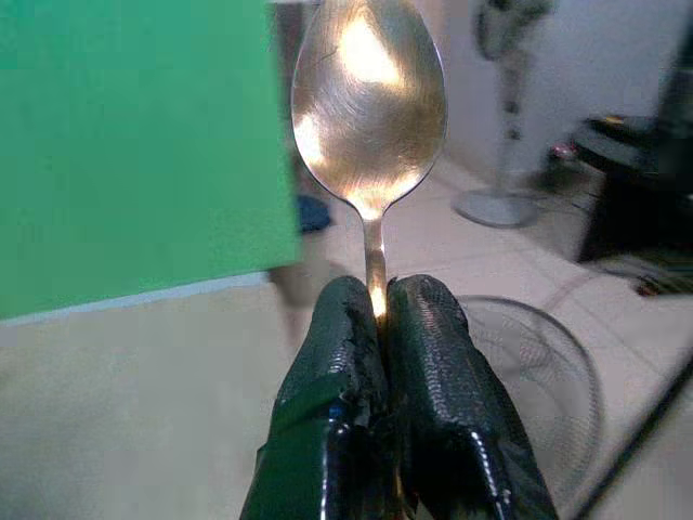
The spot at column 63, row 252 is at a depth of 0.351 m.
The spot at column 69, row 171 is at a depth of 0.321 m.
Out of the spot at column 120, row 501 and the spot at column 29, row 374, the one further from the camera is the spot at column 29, row 374.
